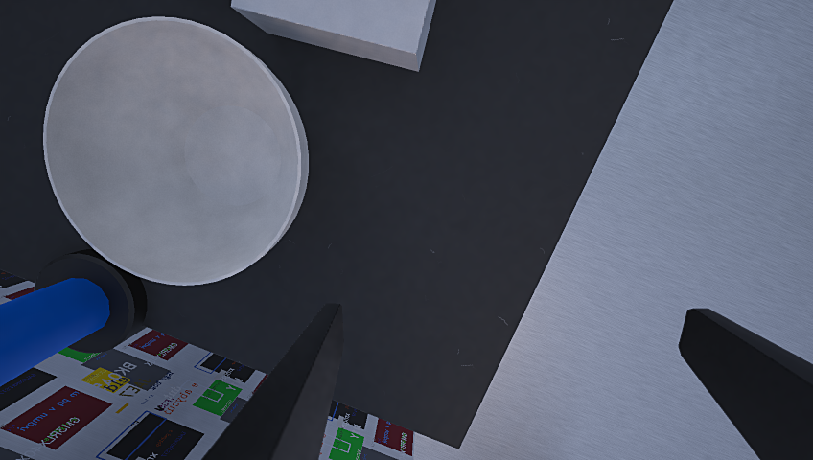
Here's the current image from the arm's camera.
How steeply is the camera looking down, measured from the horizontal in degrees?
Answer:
79
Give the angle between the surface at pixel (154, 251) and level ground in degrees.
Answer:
75
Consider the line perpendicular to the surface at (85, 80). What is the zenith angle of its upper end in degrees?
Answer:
82
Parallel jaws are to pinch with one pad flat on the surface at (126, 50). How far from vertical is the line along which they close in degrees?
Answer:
80
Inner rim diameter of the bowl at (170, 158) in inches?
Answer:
6
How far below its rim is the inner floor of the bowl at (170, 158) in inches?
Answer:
3
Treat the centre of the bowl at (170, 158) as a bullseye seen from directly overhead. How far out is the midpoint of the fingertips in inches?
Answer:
7
